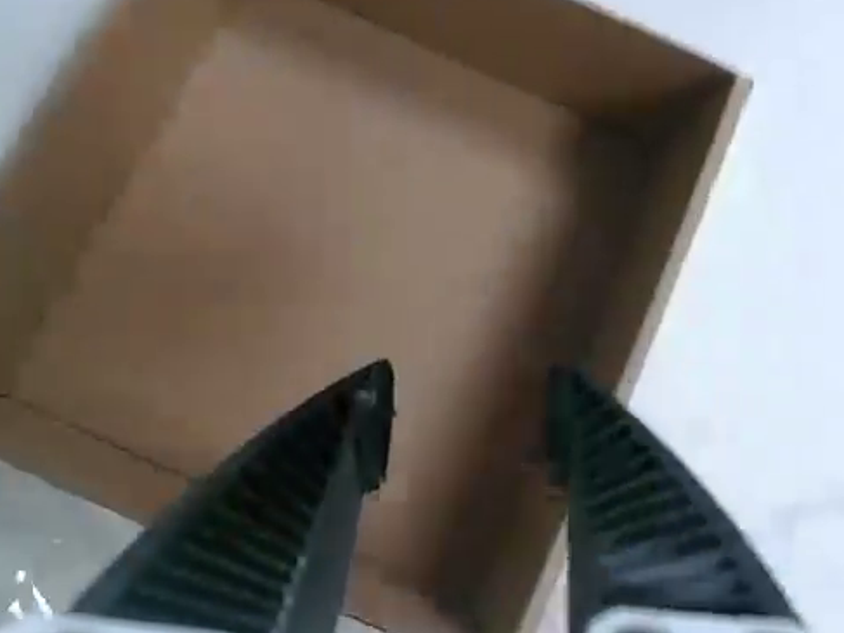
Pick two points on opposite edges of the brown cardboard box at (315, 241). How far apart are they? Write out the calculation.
Real span ≈ 15.7 cm
Edges: (35, 116), (631, 383)
Span in the image = sqrt((631 - 35)^2 + (383 - 116)^2) = 653 px
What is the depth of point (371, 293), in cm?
23.6
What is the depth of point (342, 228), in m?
0.240
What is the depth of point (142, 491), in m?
0.184
